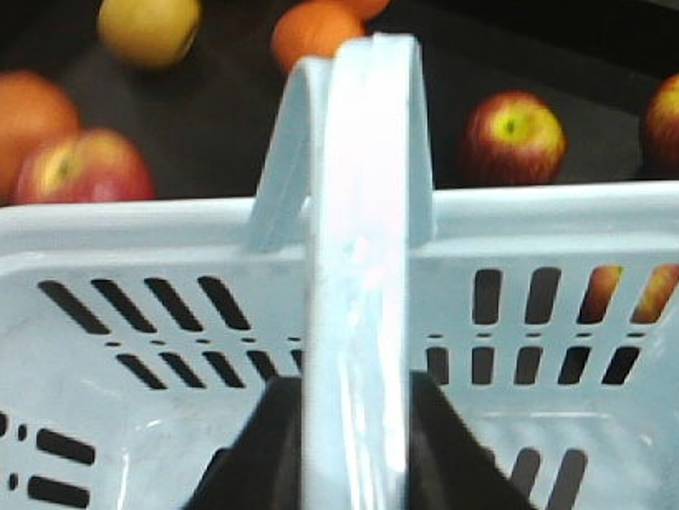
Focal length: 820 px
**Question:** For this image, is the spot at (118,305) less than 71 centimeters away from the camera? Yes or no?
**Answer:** yes

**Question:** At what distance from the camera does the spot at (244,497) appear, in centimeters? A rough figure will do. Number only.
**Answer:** 8

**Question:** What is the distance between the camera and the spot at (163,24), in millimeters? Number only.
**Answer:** 657

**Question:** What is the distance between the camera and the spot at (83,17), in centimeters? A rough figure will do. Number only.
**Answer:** 76

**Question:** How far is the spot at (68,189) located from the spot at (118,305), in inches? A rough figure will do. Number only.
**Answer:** 11

